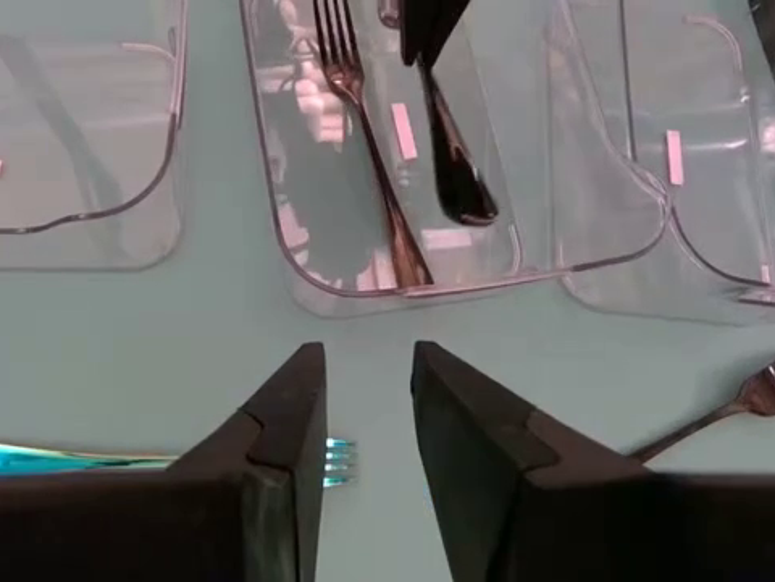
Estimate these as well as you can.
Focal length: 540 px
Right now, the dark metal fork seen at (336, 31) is 301 mm from the gripper tips.
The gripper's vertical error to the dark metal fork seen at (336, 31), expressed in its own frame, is 91 mm up.
